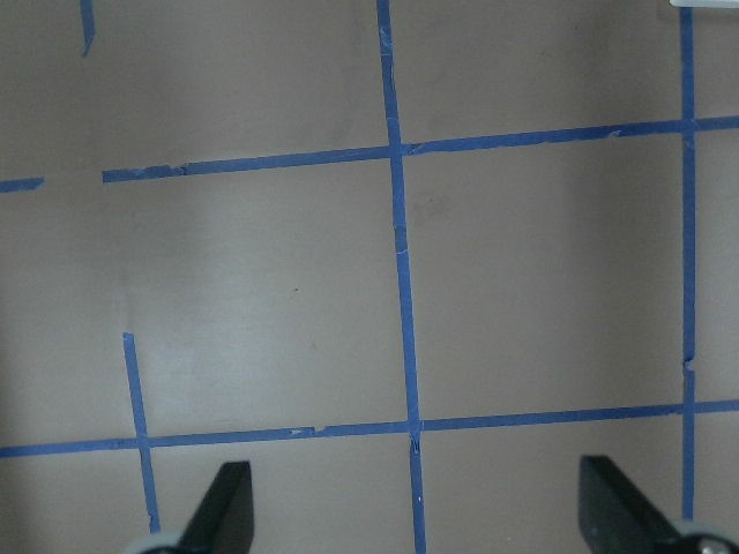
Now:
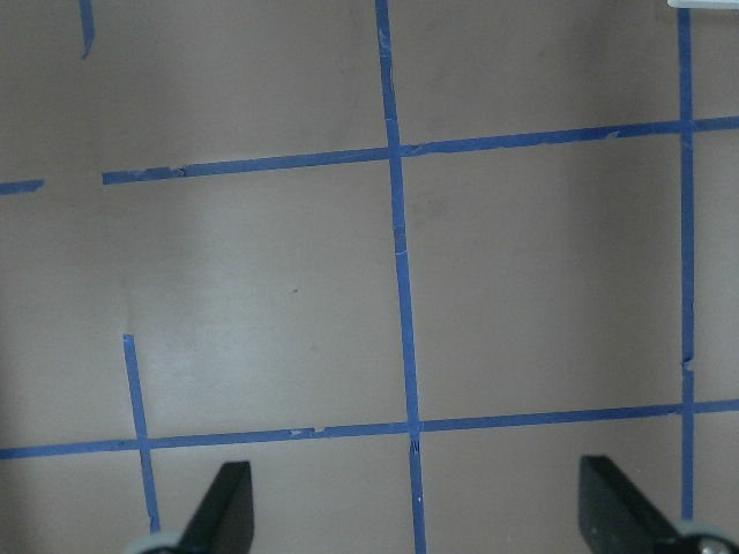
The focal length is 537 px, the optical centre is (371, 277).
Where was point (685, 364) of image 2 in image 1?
[686, 363]
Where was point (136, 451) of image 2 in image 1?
[136, 450]
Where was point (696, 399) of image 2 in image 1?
[697, 399]
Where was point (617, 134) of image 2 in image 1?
[618, 133]
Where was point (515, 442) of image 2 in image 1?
[515, 442]
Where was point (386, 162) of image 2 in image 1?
[386, 160]
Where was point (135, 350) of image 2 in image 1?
[135, 348]
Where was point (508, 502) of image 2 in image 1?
[508, 502]
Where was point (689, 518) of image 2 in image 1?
[690, 519]
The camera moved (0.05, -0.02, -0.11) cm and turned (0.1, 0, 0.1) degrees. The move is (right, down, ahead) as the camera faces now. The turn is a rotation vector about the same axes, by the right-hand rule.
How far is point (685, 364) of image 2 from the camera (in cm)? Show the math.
In image 1: (686, 363)
Lens distortion: small
With the camera's turn undone = (686, 363) rotated by (-0.1, 0, -0.1) degrees = (686, 363)
Shift in x = 686 - 685 = 1 px, too small to triangulate
Depth by eye ≈ 46.3 cm
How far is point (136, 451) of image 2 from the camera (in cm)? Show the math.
In image 1: (136, 450)
Lens distortion: small
With the camera's turn undone = (136, 450) rotated by (-0.1, 0, -0.1) degrees = (136, 451)
Shift in x = 136 - 136 = 0 px, too small to triangulate
Depth by eye ≈ 49.5 cm
